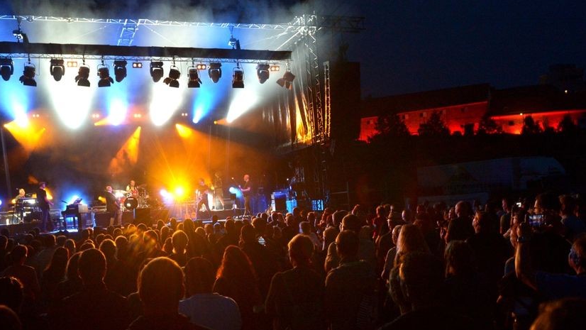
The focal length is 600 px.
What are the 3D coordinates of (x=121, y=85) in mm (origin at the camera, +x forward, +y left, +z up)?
(20882, 6012, 2783)

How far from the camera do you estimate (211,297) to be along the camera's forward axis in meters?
3.84

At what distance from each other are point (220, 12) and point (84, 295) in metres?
13.0

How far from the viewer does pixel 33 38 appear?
16234mm

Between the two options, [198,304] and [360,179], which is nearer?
[198,304]

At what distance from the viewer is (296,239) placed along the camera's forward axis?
4.29 metres

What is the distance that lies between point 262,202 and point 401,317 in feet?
65.9

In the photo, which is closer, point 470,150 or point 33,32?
point 33,32

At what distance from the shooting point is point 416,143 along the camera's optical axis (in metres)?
37.9

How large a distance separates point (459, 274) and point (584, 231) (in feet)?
9.32

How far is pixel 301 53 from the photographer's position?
18.4m

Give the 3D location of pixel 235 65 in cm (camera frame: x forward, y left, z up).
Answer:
(1927, 184, 318)

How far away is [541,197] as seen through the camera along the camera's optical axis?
21.4 ft

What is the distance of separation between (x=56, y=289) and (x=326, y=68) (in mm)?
13928

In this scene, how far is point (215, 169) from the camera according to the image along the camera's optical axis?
1007 inches

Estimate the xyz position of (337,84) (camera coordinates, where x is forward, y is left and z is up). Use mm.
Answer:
(17509, -1284, 2324)

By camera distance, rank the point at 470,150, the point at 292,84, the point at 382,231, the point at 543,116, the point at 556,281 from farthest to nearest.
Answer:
1. the point at 543,116
2. the point at 470,150
3. the point at 292,84
4. the point at 382,231
5. the point at 556,281

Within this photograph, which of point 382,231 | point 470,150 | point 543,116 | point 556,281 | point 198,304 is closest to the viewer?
point 556,281

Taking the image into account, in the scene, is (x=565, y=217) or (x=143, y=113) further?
(x=143, y=113)

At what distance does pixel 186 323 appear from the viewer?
218 centimetres

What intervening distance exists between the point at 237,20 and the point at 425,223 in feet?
35.0

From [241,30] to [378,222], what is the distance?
9457mm

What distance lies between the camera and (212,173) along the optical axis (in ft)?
83.9
